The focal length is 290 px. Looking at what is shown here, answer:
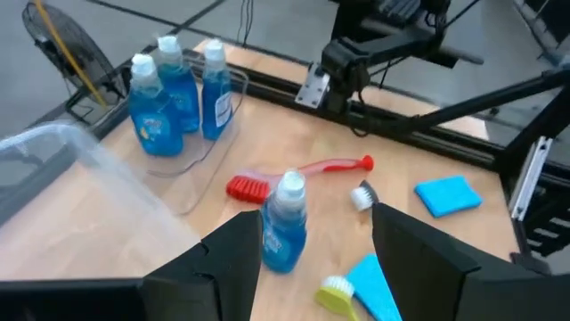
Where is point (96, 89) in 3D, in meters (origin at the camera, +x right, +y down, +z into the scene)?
(-0.940, -0.364, 1.408)

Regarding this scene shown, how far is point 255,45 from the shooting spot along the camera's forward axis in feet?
8.27

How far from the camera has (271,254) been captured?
14.19 inches

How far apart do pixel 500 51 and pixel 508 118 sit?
1407mm

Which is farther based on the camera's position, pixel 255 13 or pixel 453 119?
pixel 255 13

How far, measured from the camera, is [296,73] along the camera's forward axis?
2.337ft

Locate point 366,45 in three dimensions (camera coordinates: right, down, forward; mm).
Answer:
(155, -230, 562)

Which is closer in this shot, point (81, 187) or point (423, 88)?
point (81, 187)

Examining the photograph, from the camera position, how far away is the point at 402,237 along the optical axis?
8.1 centimetres

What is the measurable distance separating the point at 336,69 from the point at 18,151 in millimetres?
475

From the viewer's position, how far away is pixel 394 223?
0.280 feet

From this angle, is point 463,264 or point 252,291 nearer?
point 463,264

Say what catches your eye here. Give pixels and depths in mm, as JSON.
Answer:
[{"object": "red brush", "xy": [339, 165], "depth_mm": 506}]

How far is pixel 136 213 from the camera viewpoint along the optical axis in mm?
414

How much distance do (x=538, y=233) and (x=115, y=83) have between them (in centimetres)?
172.8

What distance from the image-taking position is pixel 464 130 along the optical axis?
25.84 inches

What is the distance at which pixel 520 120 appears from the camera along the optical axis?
2245 millimetres

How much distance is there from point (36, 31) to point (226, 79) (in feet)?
4.88
